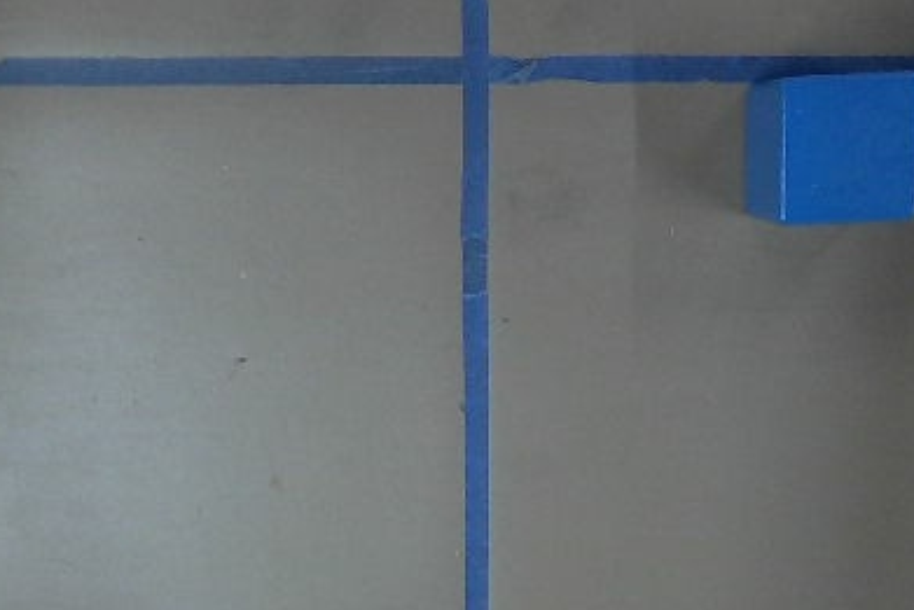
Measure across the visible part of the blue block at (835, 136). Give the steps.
Real size: about 4.9 cm
Edge pixels: (835, 75), (835, 223)
Size in pixels = 223 - 75 = 148 px
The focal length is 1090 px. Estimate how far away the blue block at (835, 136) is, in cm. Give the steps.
Distance from the camera = focal length * real size / size in pixels = 1090 * 4.9 / 148 = 36.1 cm
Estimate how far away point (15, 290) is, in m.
0.424
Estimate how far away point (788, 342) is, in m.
0.441
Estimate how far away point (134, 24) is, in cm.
40.0
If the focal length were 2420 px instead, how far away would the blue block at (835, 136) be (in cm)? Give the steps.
Distance from the camera = focal length * real size / size in pixels = 2420 * 4.9 / 148 = 80.1 cm
